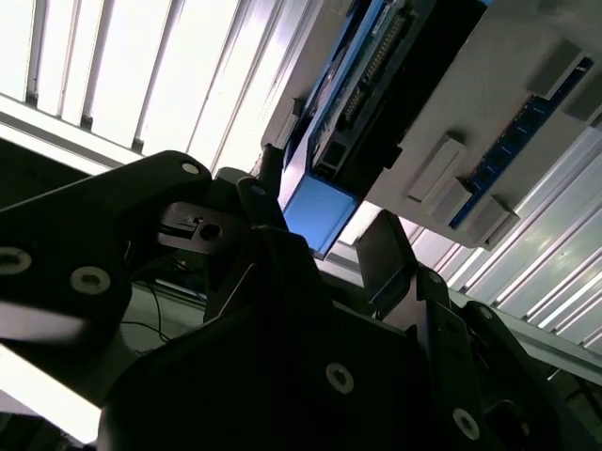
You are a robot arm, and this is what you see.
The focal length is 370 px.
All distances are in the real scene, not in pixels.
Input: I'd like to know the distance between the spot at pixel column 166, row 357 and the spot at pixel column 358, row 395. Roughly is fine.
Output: 3 centimeters
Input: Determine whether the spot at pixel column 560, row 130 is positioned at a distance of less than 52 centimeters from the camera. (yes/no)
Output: Yes
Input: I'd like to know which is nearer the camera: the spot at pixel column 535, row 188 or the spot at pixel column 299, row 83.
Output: The spot at pixel column 299, row 83
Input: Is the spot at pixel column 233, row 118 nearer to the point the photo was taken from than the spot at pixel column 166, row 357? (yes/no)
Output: No
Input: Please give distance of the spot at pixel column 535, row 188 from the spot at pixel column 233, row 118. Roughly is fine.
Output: 25 centimeters
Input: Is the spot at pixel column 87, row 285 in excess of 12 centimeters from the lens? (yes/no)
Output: No
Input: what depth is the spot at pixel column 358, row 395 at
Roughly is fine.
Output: 6 centimeters
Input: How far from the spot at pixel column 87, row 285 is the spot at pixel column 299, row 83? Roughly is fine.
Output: 22 centimeters
